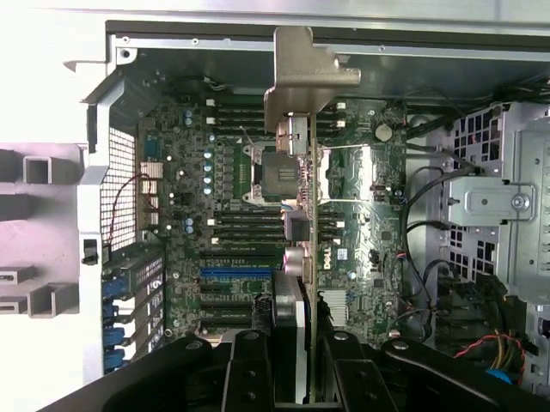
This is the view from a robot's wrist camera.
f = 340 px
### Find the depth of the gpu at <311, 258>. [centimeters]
It's 13.4 cm away.

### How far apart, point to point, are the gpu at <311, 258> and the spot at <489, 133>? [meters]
0.315 m

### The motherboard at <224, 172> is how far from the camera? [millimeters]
392 mm.

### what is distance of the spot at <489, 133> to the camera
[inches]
About 13.7 in.

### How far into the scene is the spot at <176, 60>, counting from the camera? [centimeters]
27.5 cm.

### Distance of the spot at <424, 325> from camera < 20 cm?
no

